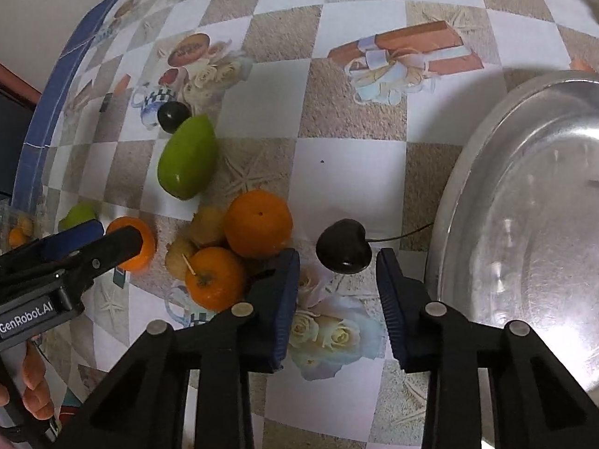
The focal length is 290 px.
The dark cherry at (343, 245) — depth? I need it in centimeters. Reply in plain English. The z-distance from the camera to the dark cherry at (343, 245) is 13.5cm.
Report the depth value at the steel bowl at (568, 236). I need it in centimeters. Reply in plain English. The steel bowl at (568, 236) has a depth from the camera of 12.5cm.
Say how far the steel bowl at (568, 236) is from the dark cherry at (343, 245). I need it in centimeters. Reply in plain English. Taking depth into account, the steel bowl at (568, 236) and the dark cherry at (343, 245) are 13.5cm apart.
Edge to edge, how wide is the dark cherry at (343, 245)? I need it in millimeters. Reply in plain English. To fit around the dark cherry at (343, 245), the fingers should spread 28mm.
